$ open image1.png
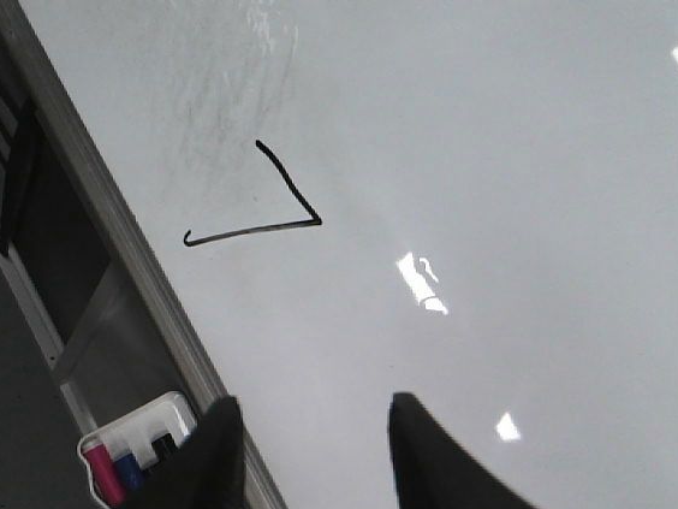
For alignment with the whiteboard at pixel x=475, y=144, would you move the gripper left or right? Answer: Right
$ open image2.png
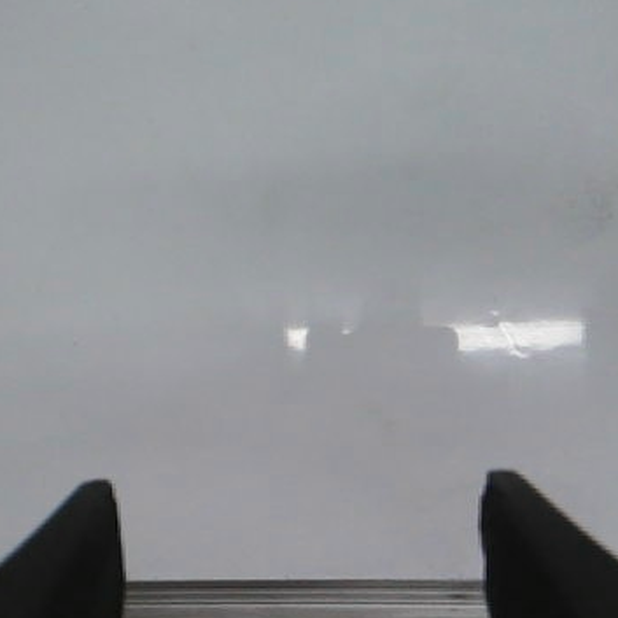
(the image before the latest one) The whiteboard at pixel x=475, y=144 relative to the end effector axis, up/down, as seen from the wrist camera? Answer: Up 2.9 centimetres
